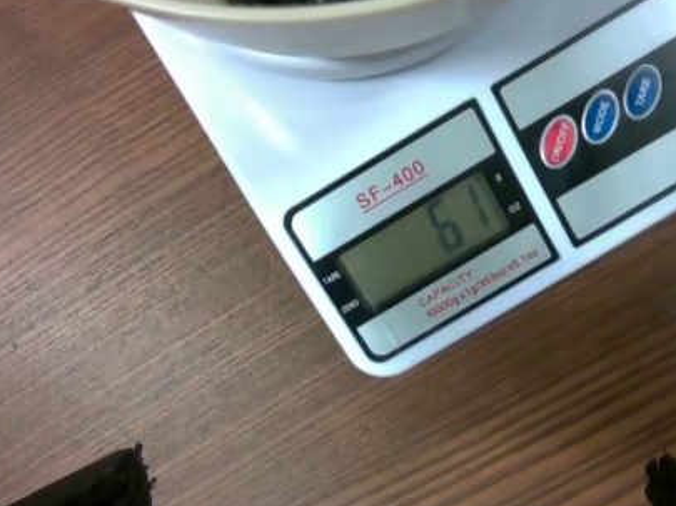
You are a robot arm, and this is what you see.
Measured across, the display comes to 2.1 cm.
